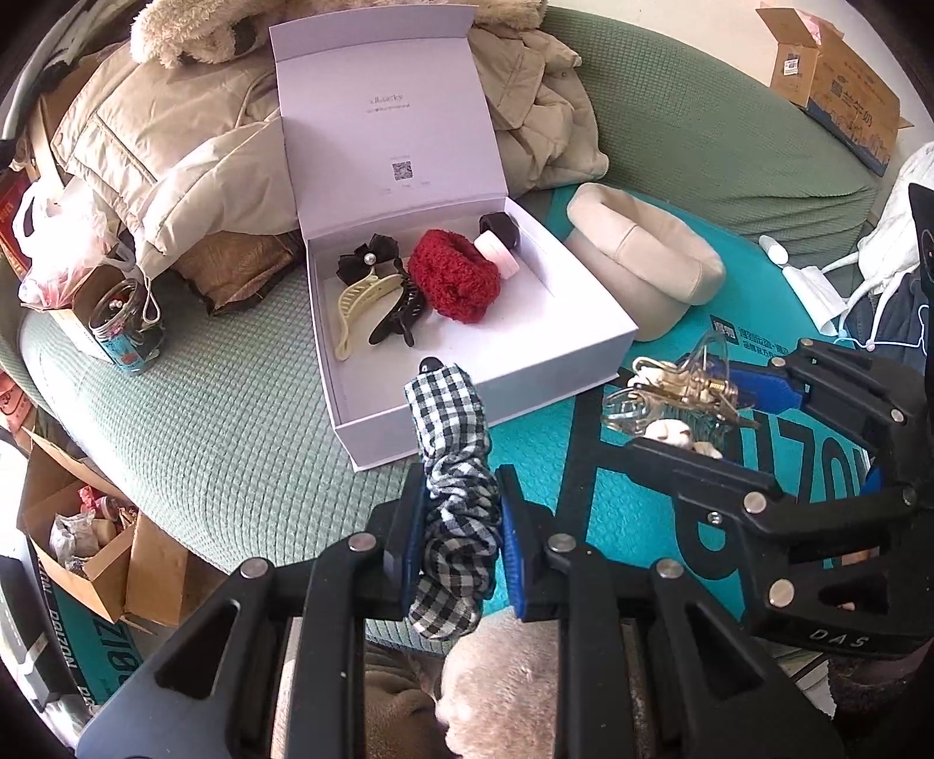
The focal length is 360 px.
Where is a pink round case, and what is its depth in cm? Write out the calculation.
Pixel: (498, 253)
Endpoints: (480, 235), (514, 275)
Apparent span = √((514 − 480)² + (275 − 235)²) = 52 px
Actual span ≈ 5.0 cm
Depth = focal length × actual span / apparent span = 360 × 5.0 / 52 = 34.6 cm
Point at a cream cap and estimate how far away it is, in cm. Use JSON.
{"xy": [643, 263], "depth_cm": 28.9}
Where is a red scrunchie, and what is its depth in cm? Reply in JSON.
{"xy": [456, 281], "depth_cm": 29.1}
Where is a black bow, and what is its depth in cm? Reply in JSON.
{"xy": [365, 257], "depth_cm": 32.9}
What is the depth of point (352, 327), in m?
0.317
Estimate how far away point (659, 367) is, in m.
0.119
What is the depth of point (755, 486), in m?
0.075
